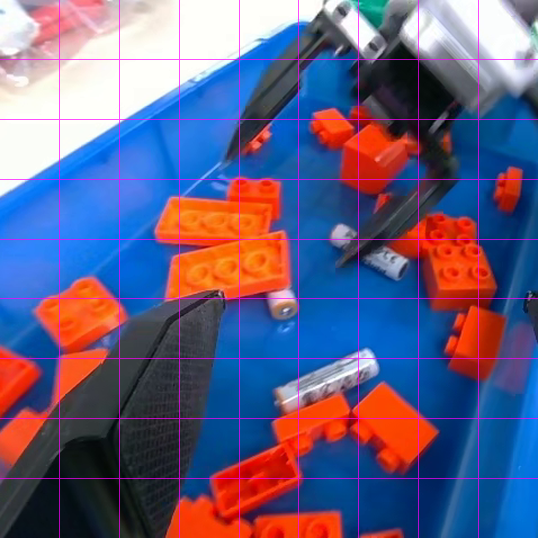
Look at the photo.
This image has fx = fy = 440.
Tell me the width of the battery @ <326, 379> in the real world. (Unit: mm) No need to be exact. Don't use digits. twelve millimetres
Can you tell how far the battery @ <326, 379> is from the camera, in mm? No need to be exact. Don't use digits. one hundred eighty-four millimetres
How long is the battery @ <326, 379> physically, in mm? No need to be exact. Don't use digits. forty-six millimetres
